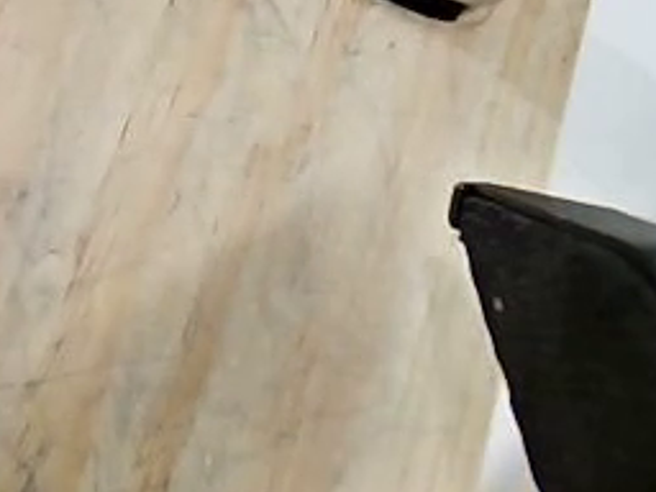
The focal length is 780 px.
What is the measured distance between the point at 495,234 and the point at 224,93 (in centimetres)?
4.4

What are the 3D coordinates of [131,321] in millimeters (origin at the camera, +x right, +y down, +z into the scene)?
(-27, 11, 106)

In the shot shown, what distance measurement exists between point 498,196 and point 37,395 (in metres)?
0.06

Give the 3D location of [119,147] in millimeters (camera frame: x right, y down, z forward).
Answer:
(-30, -14, 109)

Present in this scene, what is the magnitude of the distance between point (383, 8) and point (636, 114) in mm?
56

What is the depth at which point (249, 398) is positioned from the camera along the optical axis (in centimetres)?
10.8

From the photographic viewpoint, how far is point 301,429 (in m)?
0.11

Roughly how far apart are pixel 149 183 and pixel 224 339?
24 mm

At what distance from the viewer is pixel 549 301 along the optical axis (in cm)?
8.7

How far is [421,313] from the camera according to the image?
11.7cm

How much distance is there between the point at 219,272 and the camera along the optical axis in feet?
0.36

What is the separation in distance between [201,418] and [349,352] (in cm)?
2.2

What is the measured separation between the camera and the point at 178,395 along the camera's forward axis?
0.11 m

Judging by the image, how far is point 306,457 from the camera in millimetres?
109

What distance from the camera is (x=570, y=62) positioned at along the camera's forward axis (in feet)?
0.43

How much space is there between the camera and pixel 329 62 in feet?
0.39

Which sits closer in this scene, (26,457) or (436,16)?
(26,457)

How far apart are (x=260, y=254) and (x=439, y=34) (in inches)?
1.79

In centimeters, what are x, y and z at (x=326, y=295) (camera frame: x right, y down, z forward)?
(0.0, 0.7, 11.3)
